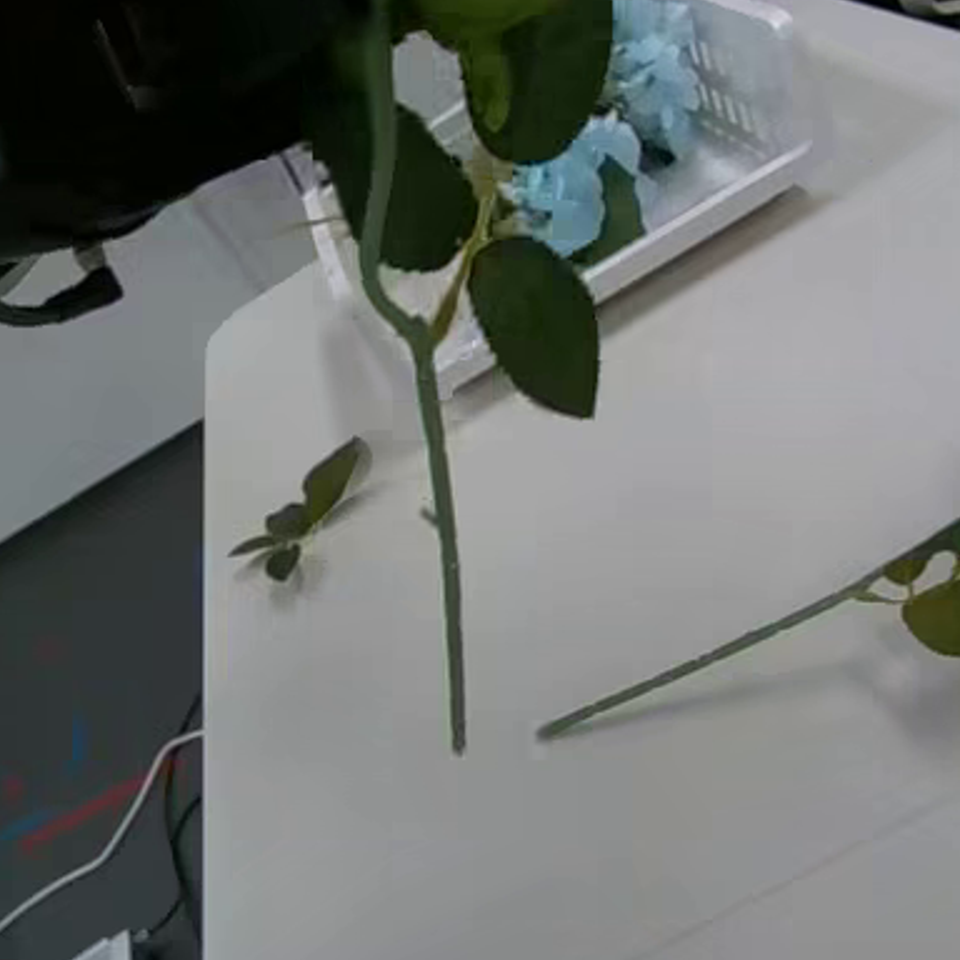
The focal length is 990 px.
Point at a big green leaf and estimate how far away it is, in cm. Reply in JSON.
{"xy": [538, 323], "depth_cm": 26.0}
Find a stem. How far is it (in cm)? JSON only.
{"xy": [863, 583], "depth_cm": 43.5}
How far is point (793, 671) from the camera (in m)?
0.452
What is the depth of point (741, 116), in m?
0.773
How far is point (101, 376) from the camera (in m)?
2.581
